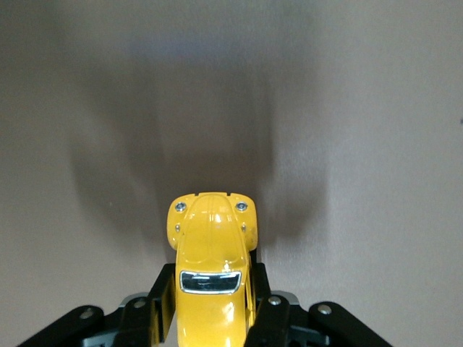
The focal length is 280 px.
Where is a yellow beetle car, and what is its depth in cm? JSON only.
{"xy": [211, 225], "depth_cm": 12.8}
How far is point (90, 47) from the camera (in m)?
0.140
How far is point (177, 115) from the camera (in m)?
0.145
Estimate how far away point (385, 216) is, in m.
0.150
